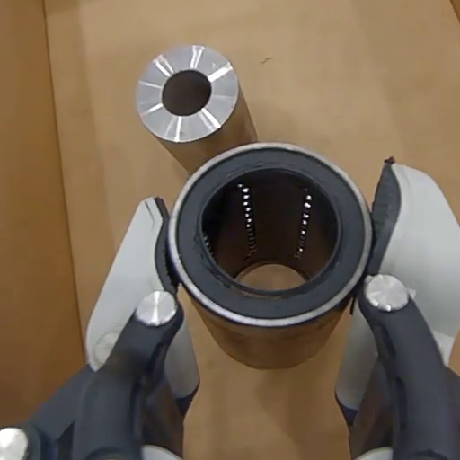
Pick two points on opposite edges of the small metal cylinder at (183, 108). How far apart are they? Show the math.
Physical size ≈ 3.5 cm
Endpoints: (147, 126), (238, 82)
Size in pixels = sqrt((238 - 147)^2 + (126 - 82)^2) = 101 px
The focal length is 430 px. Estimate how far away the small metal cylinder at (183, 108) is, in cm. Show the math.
Distance = focal length * physical size / size in pixels = 430 * 3.5 / 101 = 14.9 cm
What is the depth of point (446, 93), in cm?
19.1
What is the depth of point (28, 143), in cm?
18.0
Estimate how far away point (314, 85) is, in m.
0.199
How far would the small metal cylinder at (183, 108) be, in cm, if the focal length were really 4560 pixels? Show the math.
Distance = focal length * physical size / size in pixels = 4560 * 3.5 / 101 = 158.0 cm
